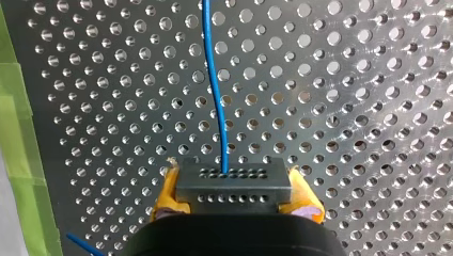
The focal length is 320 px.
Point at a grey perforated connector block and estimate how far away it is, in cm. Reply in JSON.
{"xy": [249, 190], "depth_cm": 11.1}
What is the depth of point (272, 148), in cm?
25.8
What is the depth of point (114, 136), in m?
0.277
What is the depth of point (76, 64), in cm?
26.1
